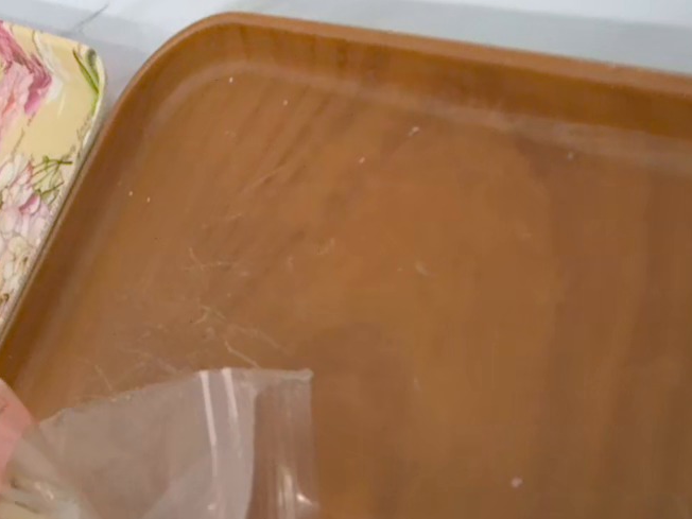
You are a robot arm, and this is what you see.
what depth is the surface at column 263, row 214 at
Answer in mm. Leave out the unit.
180

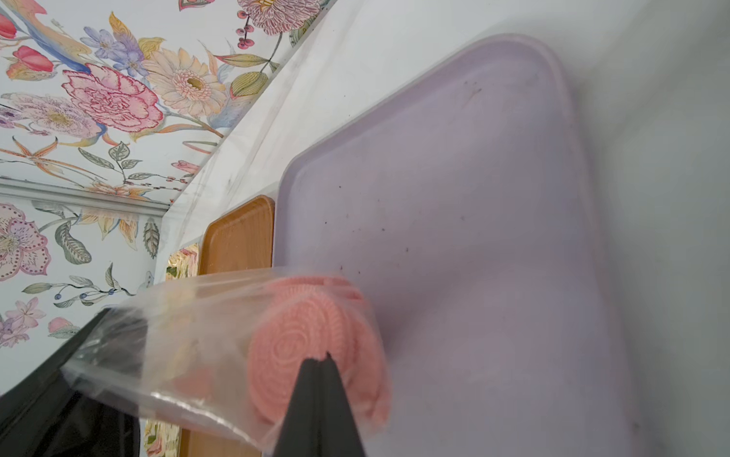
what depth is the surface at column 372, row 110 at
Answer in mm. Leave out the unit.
203

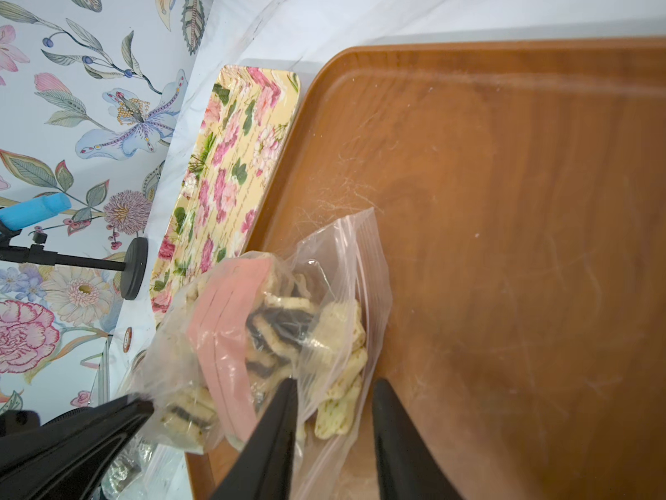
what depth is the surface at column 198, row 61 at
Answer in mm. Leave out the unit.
482

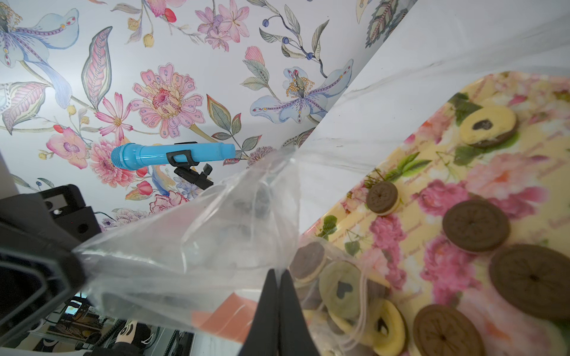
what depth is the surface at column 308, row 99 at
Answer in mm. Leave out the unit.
454

